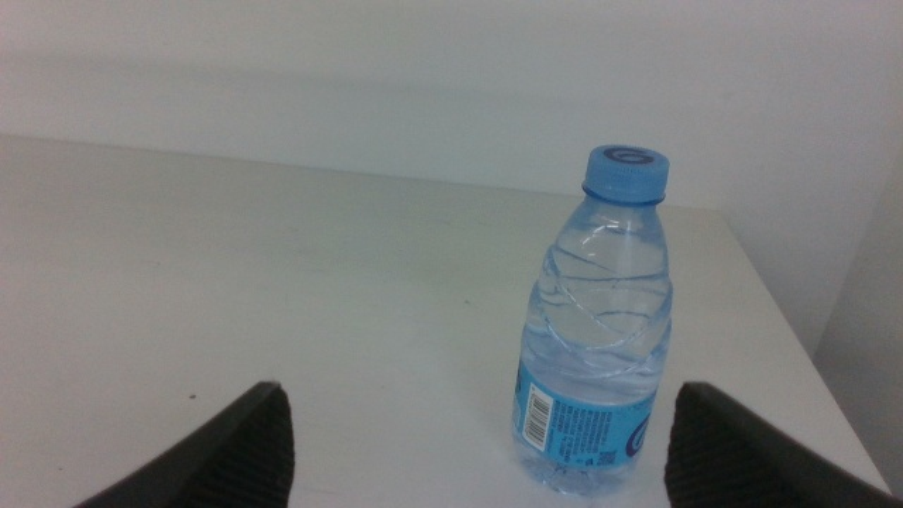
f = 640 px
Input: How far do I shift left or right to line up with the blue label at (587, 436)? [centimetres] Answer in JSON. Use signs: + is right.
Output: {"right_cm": 5.4}
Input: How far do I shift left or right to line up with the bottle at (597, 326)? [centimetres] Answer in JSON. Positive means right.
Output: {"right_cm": 5.4}
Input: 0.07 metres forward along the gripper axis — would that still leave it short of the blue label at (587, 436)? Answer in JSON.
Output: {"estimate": true}
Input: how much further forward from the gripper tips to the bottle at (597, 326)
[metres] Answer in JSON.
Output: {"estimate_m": 0.135}
